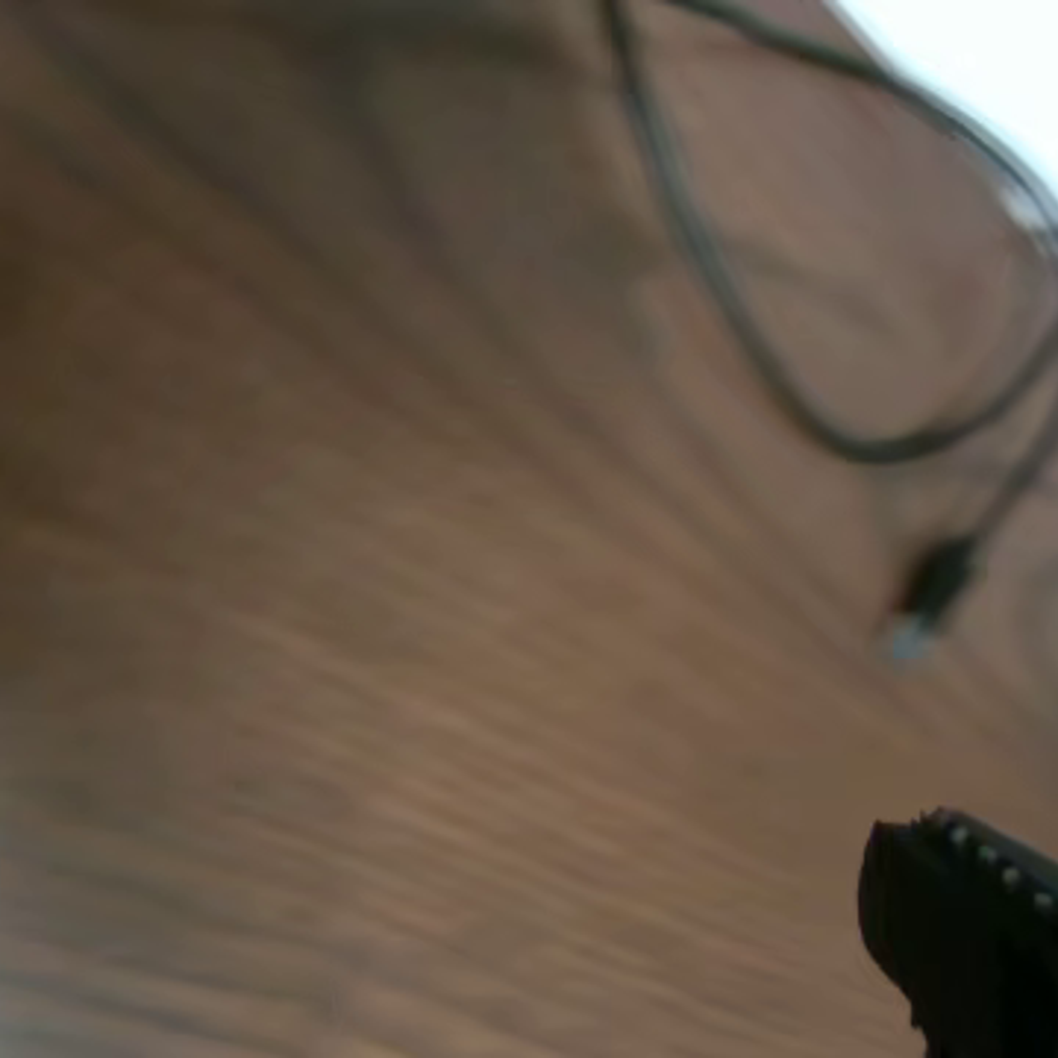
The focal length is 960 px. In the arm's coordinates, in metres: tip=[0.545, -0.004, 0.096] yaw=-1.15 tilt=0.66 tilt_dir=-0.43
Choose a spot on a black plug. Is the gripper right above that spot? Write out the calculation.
Black plug: at (947, 562)
Spot straight below the gripper: (154, 684)
Gap right in the image ~ 0.244 m
Gap up in the image ~ 0.017 m
Image right, in the arm's axes = (cos(yaw), sin(yaw)) = (cos(-1.15), sin(-1.15)) = (0.408, -0.913)
Image up, in the arm's axes = (-sin(yaw), cos(yaw)) = (0.913, 0.408)
Move = gap right * image right + gap up * image up = 0.244 * (0.408, -0.913) + 0.017 * (0.913, 0.408) = (0.115, -0.216) m
Target = tip + move = (0.545, -0.004) + (0.115, -0.216) = (0.660, -0.220) m
Length of the move = sqrt(0.115**2 + (-0.216)**2) = 0.245 m
Lined up (within 0.02 m)? 0.245 >= 0.02, so no
